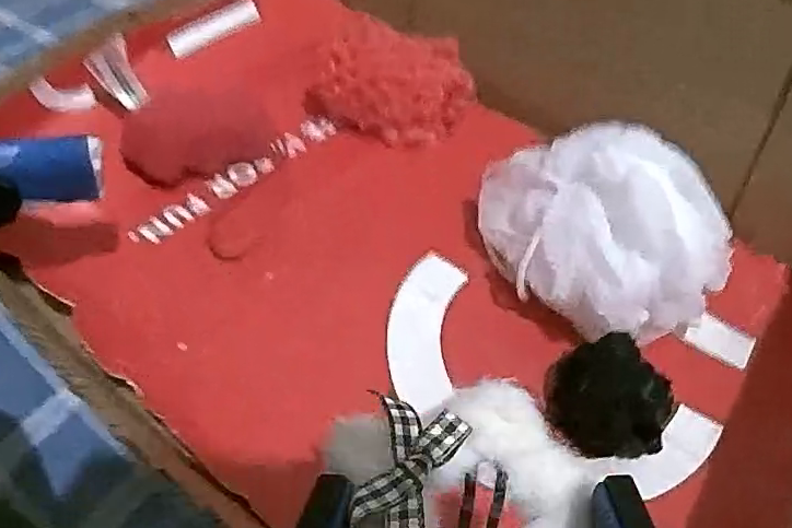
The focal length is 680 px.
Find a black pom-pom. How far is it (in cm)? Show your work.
Pixel: (613, 407)
Edge pixels: (567, 353), (654, 453)
Apparent span = √((654 - 567)² + (453 - 353)²) = 133 px
True span ≈ 4.6 cm
Depth = focal length × true span / apparent span = 680 × 4.6 / 133 = 23.5 cm
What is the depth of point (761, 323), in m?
0.289
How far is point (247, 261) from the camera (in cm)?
26.7
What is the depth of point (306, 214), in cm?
29.0
